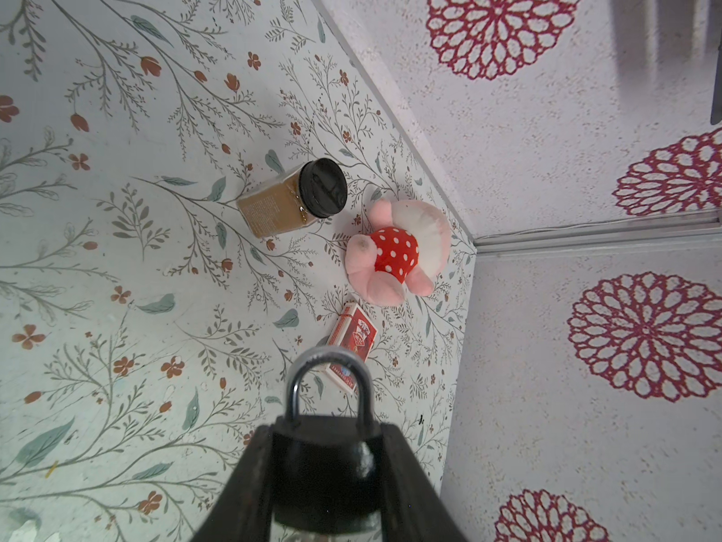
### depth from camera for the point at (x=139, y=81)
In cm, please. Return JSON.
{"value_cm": 22.4}

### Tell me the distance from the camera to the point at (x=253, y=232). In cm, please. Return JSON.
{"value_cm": 29.2}

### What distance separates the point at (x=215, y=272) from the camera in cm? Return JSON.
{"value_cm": 26.7}

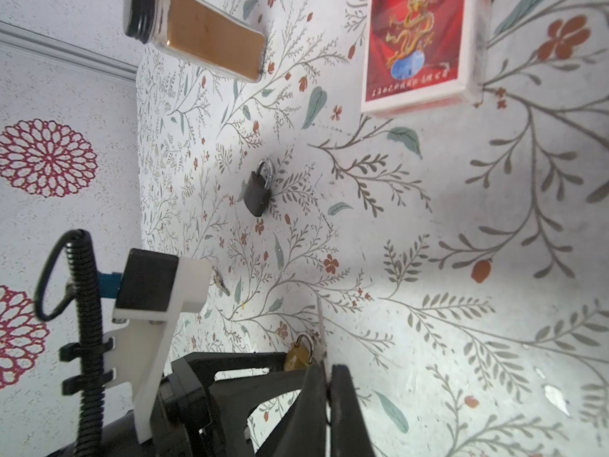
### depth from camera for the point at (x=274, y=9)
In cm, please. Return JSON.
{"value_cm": 25.4}

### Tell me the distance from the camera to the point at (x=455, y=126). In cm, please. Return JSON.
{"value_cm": 13.2}

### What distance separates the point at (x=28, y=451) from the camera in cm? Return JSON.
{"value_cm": 63.6}

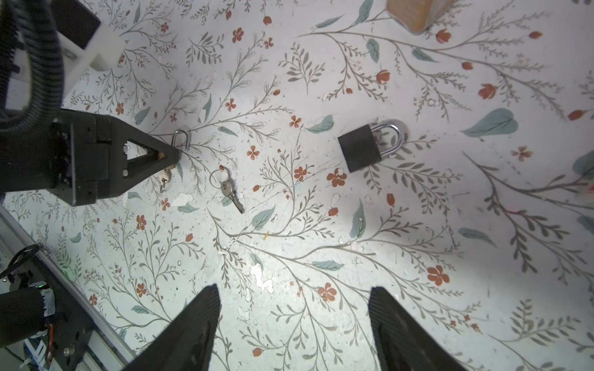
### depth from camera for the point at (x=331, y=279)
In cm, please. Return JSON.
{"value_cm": 18.5}

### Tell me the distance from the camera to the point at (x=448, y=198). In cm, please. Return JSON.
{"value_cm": 16.2}

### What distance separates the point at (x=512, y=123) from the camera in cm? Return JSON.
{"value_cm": 15.3}

